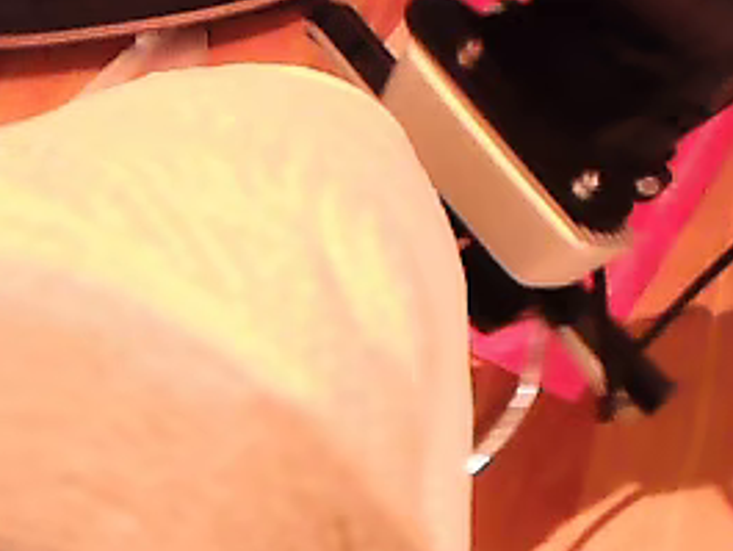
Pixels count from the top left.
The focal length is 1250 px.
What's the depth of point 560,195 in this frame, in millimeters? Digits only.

310

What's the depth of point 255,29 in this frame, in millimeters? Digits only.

641

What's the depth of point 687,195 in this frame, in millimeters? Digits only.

584

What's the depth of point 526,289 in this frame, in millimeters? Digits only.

388

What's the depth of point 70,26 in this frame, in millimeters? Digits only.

610

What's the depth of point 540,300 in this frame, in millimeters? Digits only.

390

